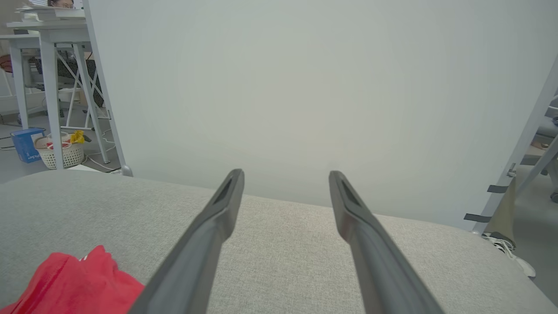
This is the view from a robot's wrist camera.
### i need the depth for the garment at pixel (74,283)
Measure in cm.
~21.1 cm

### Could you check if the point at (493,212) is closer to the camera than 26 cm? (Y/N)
N

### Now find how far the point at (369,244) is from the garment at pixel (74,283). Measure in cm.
~29.8 cm

